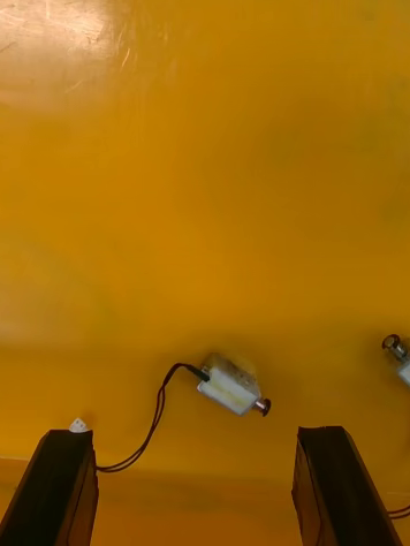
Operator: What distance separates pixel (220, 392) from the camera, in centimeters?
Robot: 15.8cm.
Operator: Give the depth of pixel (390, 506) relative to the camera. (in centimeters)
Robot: 19.2cm.
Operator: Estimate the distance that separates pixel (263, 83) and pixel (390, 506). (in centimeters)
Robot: 17.2cm.
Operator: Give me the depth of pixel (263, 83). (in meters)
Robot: 0.129m.
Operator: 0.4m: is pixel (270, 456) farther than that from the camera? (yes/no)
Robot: No.
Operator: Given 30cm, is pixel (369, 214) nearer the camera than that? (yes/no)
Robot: Yes.
